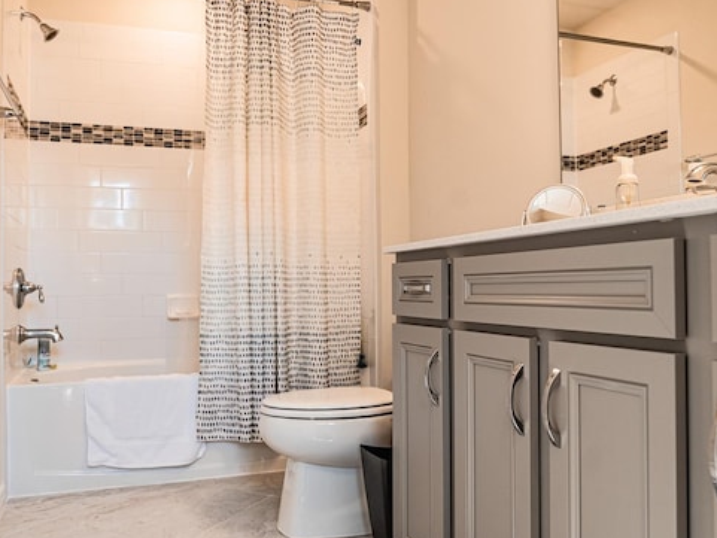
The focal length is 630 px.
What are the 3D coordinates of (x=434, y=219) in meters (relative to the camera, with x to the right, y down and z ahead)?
(0.31, -0.20, 2.59)

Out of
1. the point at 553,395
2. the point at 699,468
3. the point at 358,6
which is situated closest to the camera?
the point at 699,468

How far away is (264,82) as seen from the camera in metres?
2.59

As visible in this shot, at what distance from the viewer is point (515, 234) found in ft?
4.04

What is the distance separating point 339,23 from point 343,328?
1312mm

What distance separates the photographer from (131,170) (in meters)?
3.29

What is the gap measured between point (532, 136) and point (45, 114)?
2.45 meters

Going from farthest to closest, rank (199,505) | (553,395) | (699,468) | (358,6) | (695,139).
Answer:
(358,6) → (199,505) → (695,139) → (553,395) → (699,468)

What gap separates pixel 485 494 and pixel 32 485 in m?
1.93

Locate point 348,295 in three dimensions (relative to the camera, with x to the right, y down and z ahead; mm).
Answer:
(-46, 115, 2675)

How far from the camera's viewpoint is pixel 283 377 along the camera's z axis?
8.49ft

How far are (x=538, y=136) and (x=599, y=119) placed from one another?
9.5 inches

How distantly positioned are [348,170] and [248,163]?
43cm

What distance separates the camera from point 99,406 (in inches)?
97.2

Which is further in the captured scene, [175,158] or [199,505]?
[175,158]

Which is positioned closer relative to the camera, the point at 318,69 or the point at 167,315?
the point at 318,69

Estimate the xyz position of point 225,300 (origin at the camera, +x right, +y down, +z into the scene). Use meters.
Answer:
(-0.54, 0.13, 2.53)

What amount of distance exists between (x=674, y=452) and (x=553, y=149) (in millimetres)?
1255

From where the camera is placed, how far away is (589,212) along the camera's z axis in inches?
67.6

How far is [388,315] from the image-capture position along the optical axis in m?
2.67

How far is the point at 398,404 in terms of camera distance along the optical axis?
167cm

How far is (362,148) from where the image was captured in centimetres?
278

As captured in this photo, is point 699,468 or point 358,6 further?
point 358,6
